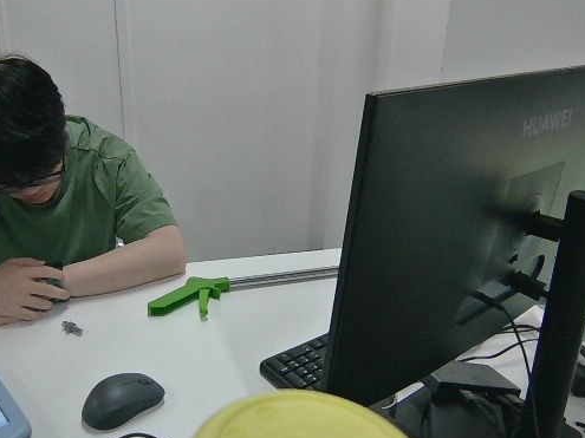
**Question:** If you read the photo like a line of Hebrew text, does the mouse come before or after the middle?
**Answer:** after

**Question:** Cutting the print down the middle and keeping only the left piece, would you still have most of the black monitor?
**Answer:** no

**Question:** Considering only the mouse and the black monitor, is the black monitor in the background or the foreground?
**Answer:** the foreground

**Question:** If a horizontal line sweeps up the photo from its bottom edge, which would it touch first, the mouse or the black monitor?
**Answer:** the mouse

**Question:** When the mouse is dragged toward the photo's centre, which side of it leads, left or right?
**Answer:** right

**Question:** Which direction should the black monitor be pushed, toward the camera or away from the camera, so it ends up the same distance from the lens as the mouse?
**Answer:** away from the camera

